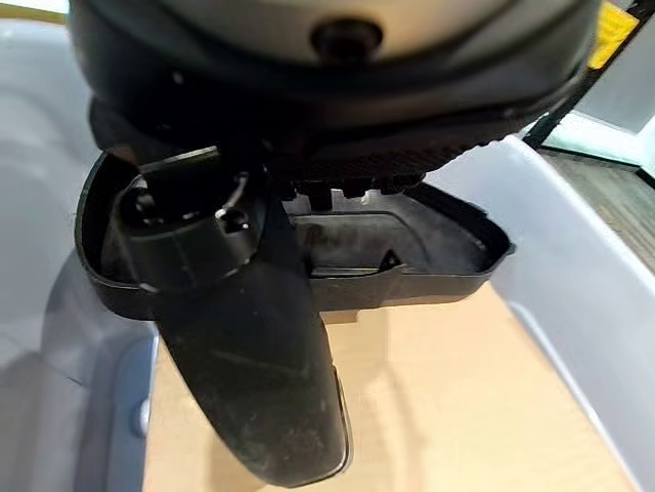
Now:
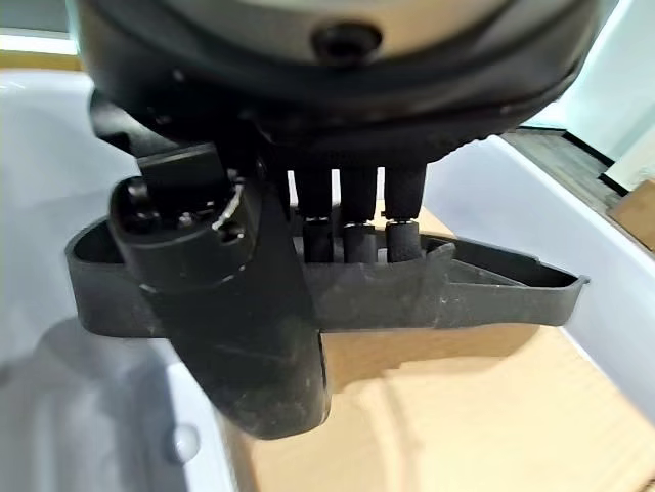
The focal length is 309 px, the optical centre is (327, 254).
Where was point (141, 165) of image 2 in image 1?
on the gripper
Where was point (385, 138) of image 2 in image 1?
on the gripper
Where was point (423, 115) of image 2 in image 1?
on the gripper
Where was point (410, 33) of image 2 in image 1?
on the gripper
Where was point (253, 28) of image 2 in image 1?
on the gripper
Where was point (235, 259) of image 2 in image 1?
on the gripper
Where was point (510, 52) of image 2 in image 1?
on the gripper
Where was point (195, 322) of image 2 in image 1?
on the gripper
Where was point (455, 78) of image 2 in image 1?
on the gripper
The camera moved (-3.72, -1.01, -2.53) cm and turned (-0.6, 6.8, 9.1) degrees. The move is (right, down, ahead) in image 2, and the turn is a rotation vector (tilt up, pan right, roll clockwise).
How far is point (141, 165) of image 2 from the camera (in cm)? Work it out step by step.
Same point in image 1: it moves with the camera, so can't triangulate
Depth ≈ 5.8 cm
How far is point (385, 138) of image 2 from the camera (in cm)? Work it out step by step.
Same point in image 1: it moves with the camera, so can't triangulate
Depth ≈ 6.2 cm
